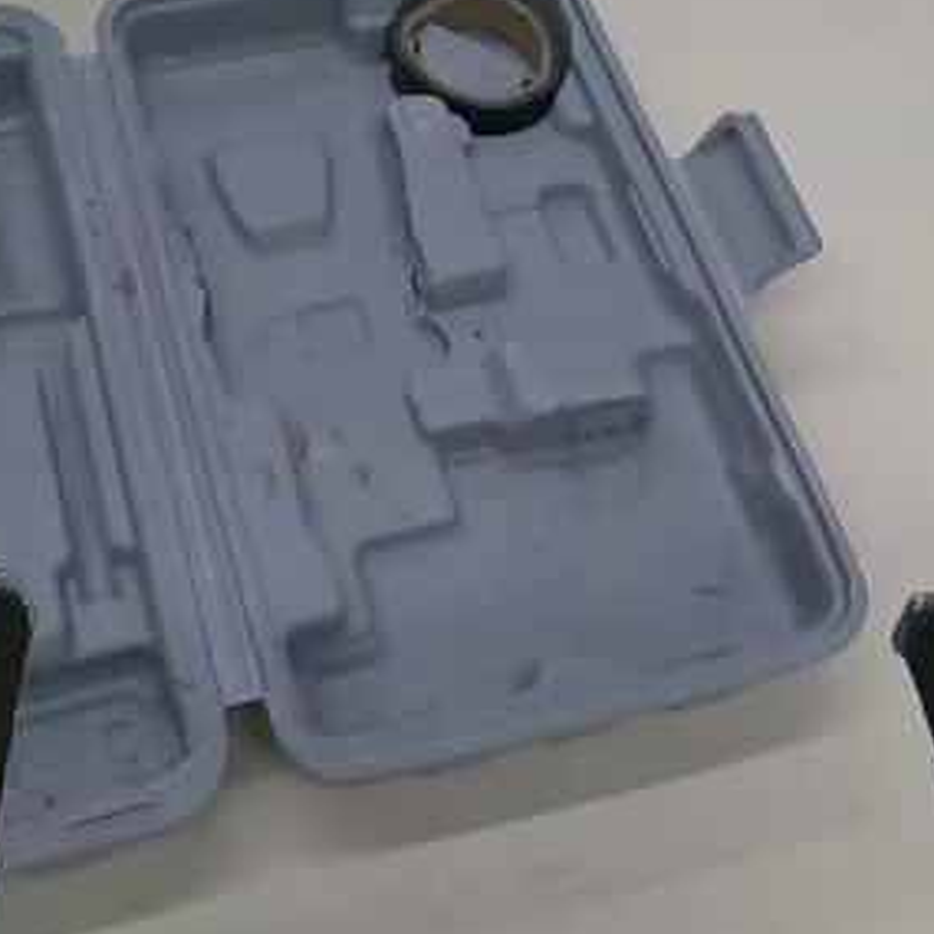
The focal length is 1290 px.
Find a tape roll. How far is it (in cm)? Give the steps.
Pixel: (494, 14)
Edges: (400, 14), (555, 94)
Apparent size = √((555 − 400)² + (94 − 14)²) = 174 px
Real size ≈ 4.4 cm
Depth = focal length × real size / apparent size = 1290 × 4.4 / 174 = 32.6 cm
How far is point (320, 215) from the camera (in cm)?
29.4
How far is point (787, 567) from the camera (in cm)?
26.3
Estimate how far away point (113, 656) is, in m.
0.244
